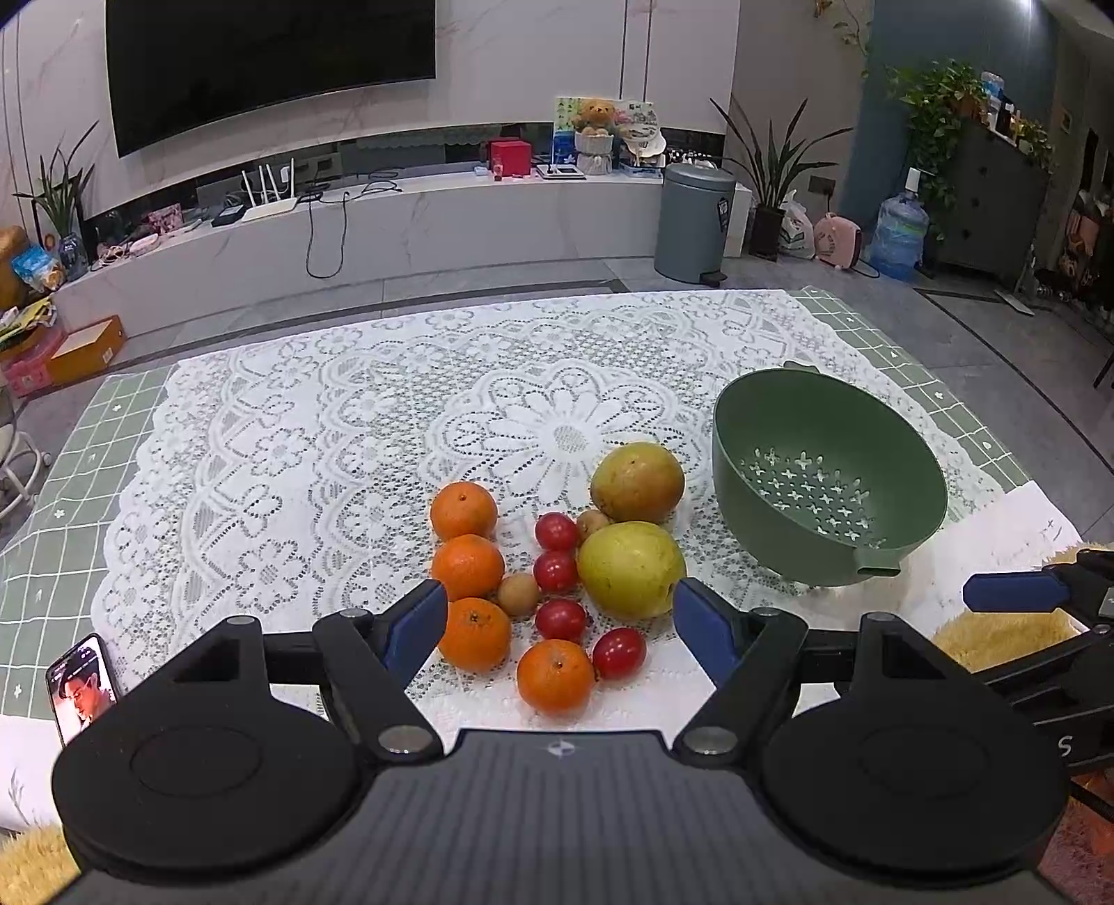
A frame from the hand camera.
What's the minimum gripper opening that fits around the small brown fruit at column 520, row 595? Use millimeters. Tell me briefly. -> Just about 27 millimeters.
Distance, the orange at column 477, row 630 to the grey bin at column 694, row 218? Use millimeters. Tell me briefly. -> My estimate is 1659 millimeters.
